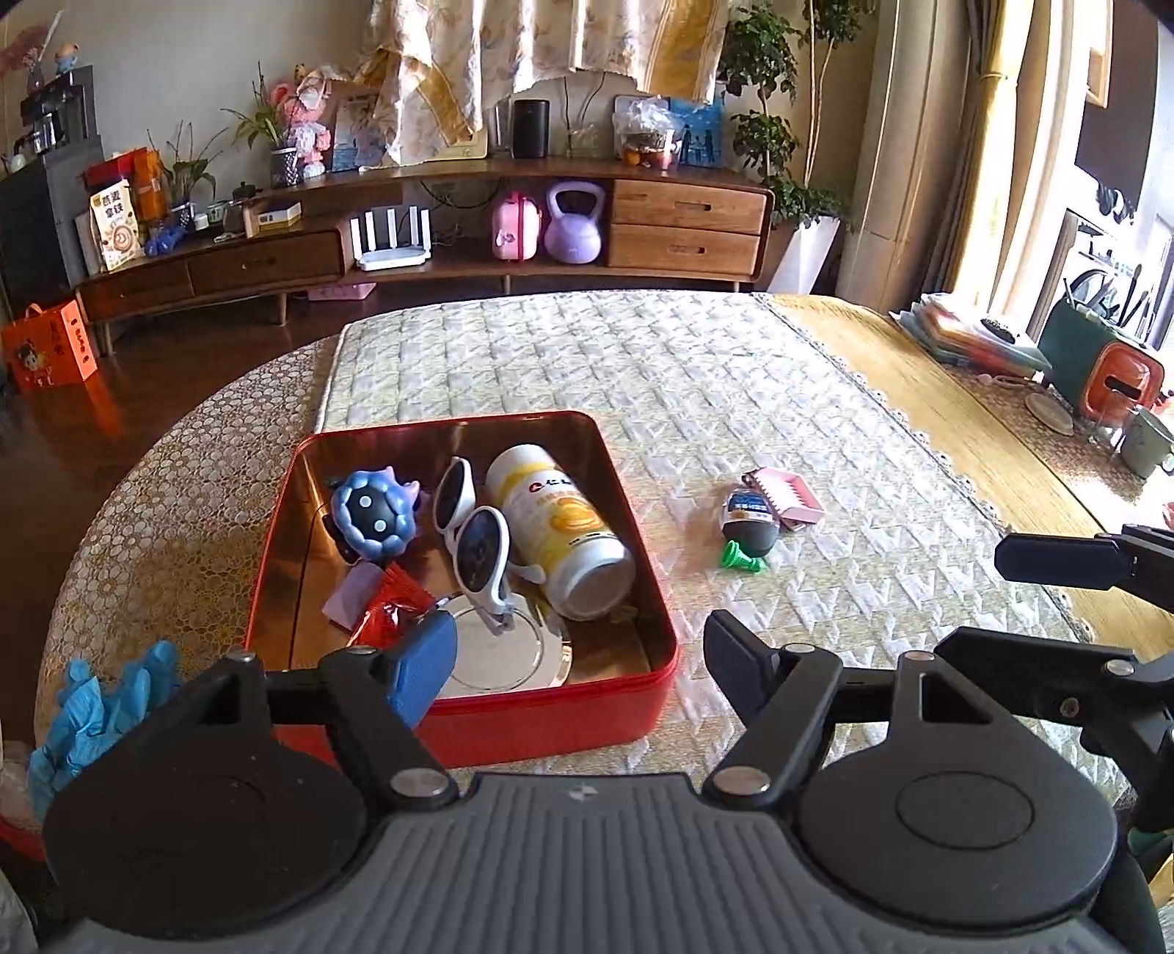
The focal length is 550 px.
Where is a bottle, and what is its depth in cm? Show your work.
Position in the image: (557, 531)
Endpoints: (517, 563), (591, 504)
Apparent size = √((591 − 517)² + (563 − 504)²) = 95 px
Actual size ≈ 4.6 cm
Distance = focal length × actual size ÷ apparent size = 550 × 4.6 ÷ 95 = 26.6 cm
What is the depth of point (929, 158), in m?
1.289
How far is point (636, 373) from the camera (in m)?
0.492
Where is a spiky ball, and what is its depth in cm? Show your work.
Position in the image: (374, 514)
Endpoints: (370, 561), (376, 470)
Apparent size = √((376 − 370)² + (561 − 470)²) = 91 px
Actual size ≈ 4.8 cm
Distance = focal length × actual size ÷ apparent size = 550 × 4.8 ÷ 91 = 29.0 cm
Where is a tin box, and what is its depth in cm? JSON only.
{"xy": [469, 722], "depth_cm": 19.2}
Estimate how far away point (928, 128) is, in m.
1.226
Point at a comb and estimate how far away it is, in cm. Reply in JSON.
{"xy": [789, 500], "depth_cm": 35.3}
